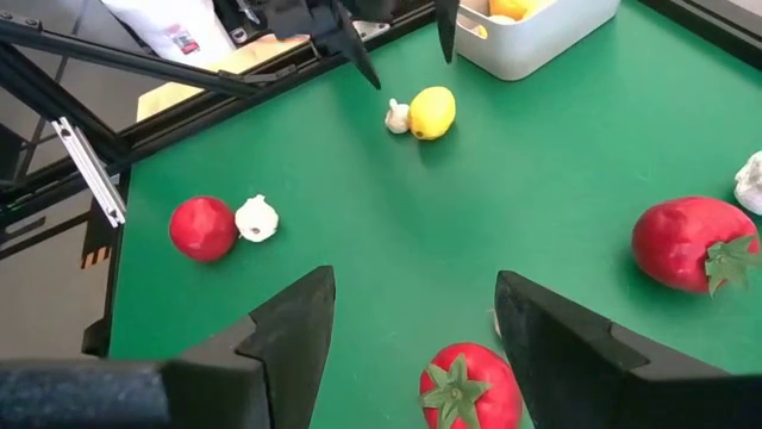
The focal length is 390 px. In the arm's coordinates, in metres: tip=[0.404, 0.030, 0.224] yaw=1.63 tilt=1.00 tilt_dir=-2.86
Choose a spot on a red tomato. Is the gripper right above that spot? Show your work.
Red tomato: at (468, 381)
Where the gripper would land: (486, 388)
Error right in the picture ≈ -0.010 m
Error up in the picture ≈ 0.005 m
Picture right, in the arm's axes = (cos(yaw), sin(yaw)) = (cos(1.63), sin(1.63)) = (-0.059, 0.998)
Picture up, in the arm's axes = (-sin(yaw), cos(yaw)) = (-0.998, -0.059)
Move = error right × picture right + error up × picture up = -0.010 × (-0.059, 0.998) + 0.005 × (-0.998, -0.059) = (-0.004, -0.010) m
Target = tip + move = (0.404, 0.030) + (-0.004, -0.010) = (0.400, 0.020) m
Length of the move = √((-0.004)² + (-0.010)²) = 0.011 m
Lined up (within 0.02 m)? 0.011 < 0.02, so yes
